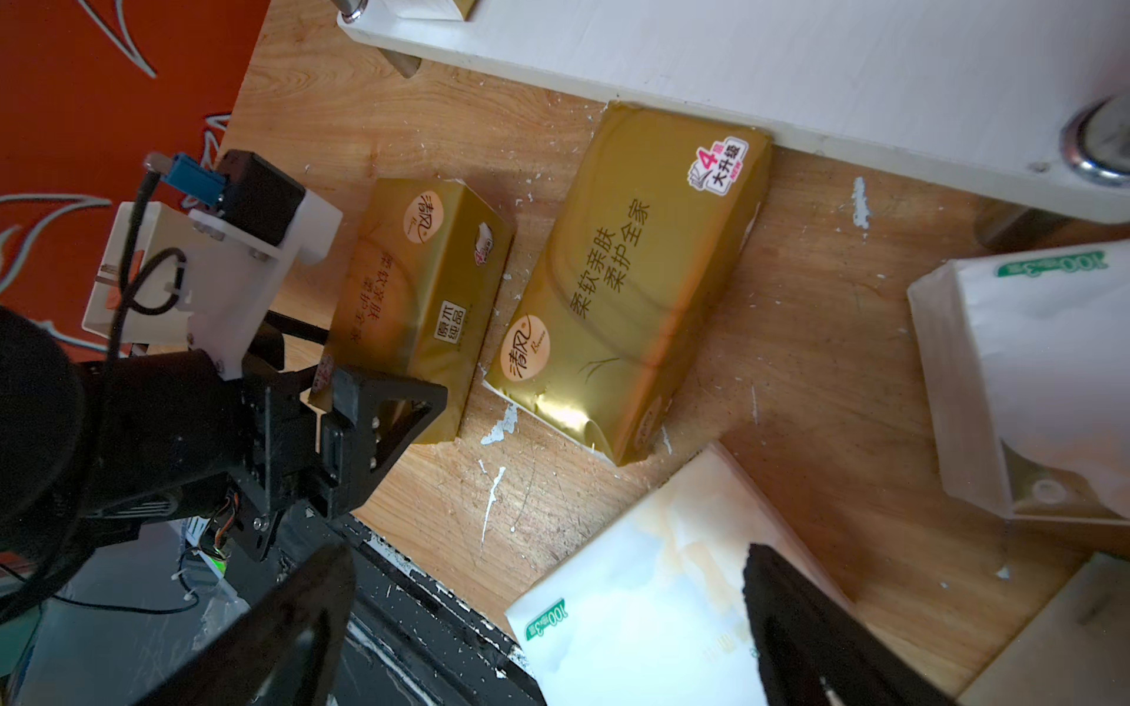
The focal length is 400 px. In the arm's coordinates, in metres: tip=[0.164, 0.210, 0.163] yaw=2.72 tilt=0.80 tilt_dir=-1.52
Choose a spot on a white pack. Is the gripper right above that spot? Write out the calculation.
White pack: pixel (641, 580)
Spot straight below the gripper: (644, 510)
Gap right in the image ≈ -0.001 m
Gap up in the image ≈ -0.027 m
Image right, in the arm's axes = (cos(yaw), sin(yaw)) = (cos(2.72), sin(2.72)) = (-0.912, 0.409)
Image up, in the arm's axes = (-sin(yaw), cos(yaw)) = (-0.409, -0.912)
Move = gap right × image right + gap up × image up = -0.001 × (-0.912, 0.409) + (-0.027) × (-0.409, -0.912) = (0.012, 0.024) m
Target = tip + move = (0.164, 0.210) + (0.012, 0.024) = (0.176, 0.234) m
Length of the move = √(0.012² + 0.024²) = 0.027 m
Lined up (within 0.02 m)? 0.027 ≥ 0.02, so no
